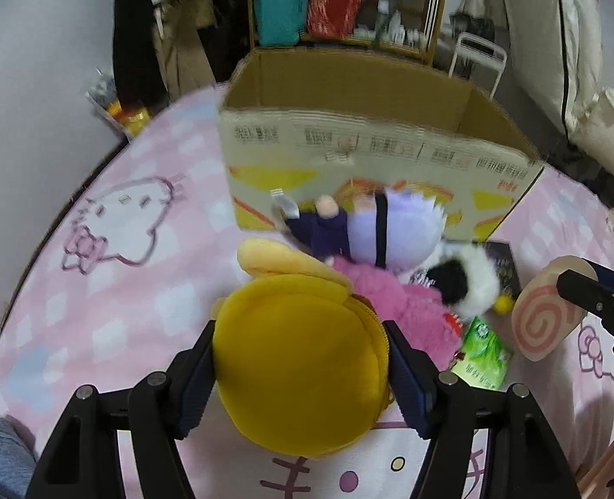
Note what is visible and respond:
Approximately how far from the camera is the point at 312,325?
0.298ft

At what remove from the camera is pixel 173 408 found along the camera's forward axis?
0.059 m

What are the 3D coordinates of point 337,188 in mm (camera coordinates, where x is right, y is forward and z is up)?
(21, 182, 42)

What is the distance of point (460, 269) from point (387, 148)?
10.5cm

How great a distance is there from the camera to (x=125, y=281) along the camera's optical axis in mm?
196

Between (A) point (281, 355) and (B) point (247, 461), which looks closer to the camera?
(A) point (281, 355)

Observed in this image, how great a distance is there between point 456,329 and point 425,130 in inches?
4.63

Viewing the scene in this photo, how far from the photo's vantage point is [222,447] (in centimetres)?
13.4

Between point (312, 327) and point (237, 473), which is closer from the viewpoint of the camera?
point (312, 327)

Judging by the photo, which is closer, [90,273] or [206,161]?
[90,273]

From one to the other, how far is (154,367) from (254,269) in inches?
4.94

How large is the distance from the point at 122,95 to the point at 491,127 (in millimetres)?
1083

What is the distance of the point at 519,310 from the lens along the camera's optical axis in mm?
154

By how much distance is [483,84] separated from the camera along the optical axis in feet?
2.682

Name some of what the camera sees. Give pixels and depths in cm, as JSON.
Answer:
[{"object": "open cardboard box", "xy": [371, 145], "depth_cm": 14.8}, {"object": "pink plush", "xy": [397, 307], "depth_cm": 15.9}, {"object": "black-and-white plush", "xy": [467, 280], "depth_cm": 17.3}, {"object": "purple plush", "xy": [384, 232], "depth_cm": 15.5}, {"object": "round yellow plush", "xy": [297, 363], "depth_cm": 8.9}, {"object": "green packet", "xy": [480, 359], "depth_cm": 15.2}]

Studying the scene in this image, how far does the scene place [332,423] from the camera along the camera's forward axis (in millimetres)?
89

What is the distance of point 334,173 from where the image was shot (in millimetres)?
169

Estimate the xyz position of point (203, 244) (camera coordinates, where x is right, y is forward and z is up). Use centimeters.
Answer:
(-8.9, 21.8, 0.4)
